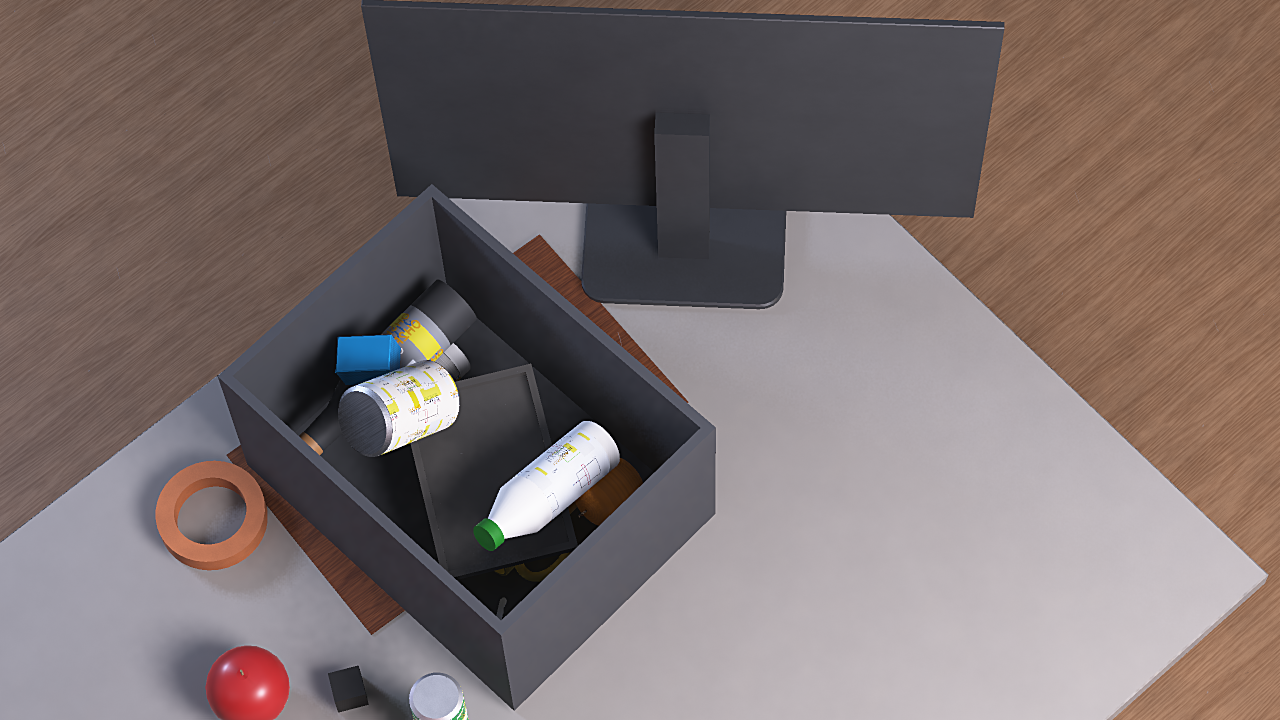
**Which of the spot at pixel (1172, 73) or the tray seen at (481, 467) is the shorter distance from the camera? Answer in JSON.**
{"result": "tray seen at (481, 467)"}

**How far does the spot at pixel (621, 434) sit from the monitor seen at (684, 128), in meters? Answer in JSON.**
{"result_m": 0.35}

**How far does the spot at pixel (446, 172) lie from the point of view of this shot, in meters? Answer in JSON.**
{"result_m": 3.26}

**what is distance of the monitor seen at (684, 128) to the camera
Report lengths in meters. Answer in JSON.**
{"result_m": 3.11}

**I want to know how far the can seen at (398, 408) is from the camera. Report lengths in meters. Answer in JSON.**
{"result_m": 3.07}

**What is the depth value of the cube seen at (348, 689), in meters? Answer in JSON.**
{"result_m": 3.13}

